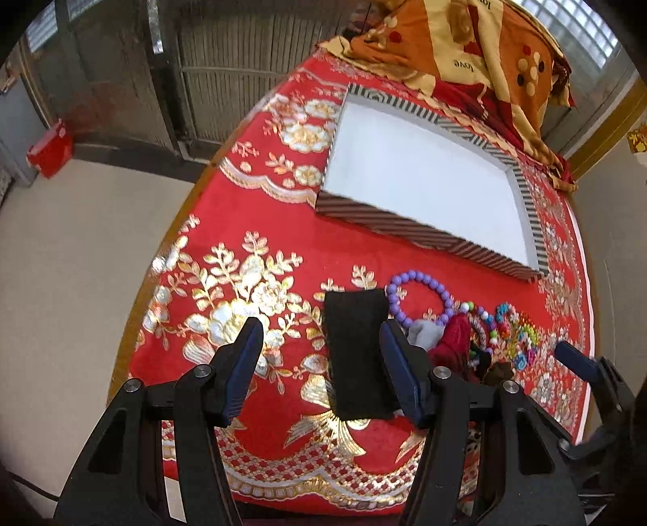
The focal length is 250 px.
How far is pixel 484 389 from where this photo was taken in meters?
0.067

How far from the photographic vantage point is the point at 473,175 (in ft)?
1.042

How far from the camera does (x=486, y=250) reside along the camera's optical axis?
0.737ft

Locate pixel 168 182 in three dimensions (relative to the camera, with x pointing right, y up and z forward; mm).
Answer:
(-827, 446, 1125)

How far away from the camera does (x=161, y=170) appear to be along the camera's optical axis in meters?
1.141

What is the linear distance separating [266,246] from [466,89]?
23.00 inches

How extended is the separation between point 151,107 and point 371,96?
1.081 m

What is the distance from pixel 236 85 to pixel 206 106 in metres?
0.214

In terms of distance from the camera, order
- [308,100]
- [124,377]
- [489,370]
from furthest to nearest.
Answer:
[308,100], [489,370], [124,377]

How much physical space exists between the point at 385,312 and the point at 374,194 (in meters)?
0.141

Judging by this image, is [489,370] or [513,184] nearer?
[489,370]

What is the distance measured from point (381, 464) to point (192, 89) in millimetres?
1289

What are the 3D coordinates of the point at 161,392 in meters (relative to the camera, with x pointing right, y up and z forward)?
(-0.056, -0.045, 0.067)

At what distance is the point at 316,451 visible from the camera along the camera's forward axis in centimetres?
16.5

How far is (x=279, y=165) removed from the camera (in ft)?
0.844

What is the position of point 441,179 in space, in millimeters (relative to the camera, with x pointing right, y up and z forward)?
(164, 116, 296)

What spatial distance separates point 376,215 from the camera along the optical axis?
22.2 centimetres

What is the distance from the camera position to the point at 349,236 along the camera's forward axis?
0.241 m

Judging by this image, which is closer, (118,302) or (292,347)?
(292,347)

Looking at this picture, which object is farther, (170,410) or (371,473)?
(371,473)

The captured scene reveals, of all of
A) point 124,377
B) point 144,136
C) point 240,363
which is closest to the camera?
point 240,363

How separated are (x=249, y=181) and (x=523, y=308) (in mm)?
378

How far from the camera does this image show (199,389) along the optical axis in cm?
6.7
